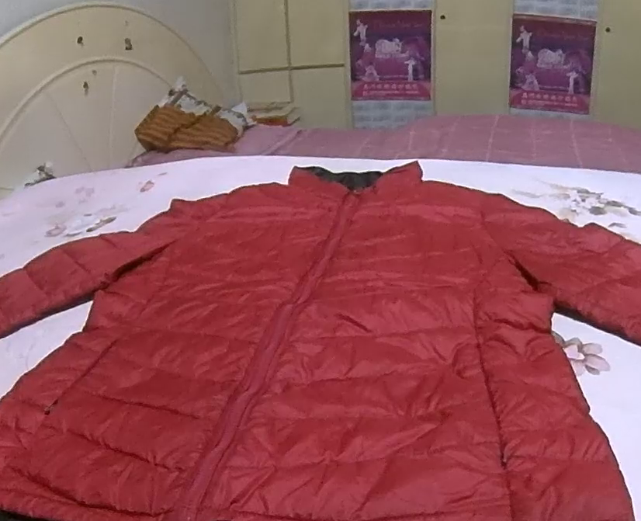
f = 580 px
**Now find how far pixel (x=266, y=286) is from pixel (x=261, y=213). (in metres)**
0.179 metres

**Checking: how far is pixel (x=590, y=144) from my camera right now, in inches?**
71.2 inches

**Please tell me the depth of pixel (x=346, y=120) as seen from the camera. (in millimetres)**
2733 millimetres

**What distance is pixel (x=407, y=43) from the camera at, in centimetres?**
250.0 centimetres

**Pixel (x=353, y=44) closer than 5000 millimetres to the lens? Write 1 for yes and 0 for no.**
1

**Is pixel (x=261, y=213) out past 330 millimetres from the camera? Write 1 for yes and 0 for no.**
1

